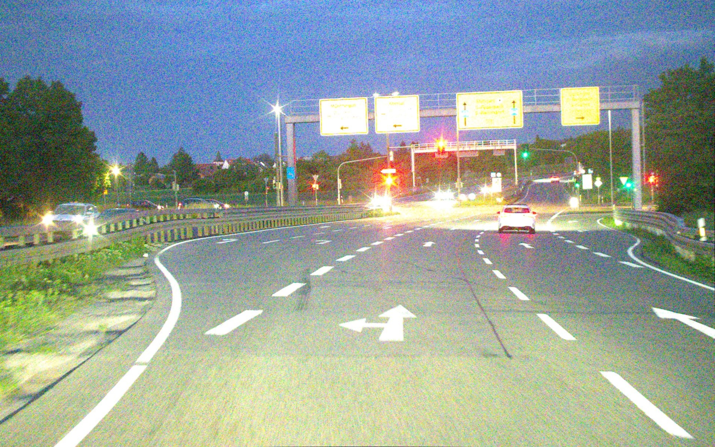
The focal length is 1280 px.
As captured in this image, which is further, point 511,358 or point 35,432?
point 511,358

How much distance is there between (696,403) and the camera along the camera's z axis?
32.1 feet

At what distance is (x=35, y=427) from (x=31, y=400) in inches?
83.1

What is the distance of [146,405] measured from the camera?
956 cm

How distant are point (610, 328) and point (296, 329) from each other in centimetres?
379

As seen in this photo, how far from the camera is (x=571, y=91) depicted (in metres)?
77.4

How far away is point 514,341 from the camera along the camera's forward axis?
13.9 metres

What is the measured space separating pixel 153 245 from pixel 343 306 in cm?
1920

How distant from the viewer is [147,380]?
1080 centimetres

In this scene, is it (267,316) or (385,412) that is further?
(267,316)

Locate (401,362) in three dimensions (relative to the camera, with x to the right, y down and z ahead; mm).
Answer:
(436, 1341, 12040)

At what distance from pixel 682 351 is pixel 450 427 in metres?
5.25

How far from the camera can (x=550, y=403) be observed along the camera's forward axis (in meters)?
9.63

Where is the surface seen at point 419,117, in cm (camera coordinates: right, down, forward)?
(403, -623, 7923)

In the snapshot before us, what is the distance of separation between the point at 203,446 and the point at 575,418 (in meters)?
2.72

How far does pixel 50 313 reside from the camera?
53.5ft

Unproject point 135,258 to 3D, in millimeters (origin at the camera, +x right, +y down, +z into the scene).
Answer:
(-5679, 1018, 33049)

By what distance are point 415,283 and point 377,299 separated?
3.87m

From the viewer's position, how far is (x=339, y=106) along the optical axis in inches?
3147

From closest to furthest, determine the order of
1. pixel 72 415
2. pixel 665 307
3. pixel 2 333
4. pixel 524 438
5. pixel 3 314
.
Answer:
pixel 524 438, pixel 72 415, pixel 2 333, pixel 3 314, pixel 665 307

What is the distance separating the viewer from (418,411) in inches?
367

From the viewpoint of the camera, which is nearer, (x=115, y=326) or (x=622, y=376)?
(x=622, y=376)

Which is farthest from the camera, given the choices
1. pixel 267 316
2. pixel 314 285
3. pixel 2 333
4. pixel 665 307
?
pixel 314 285
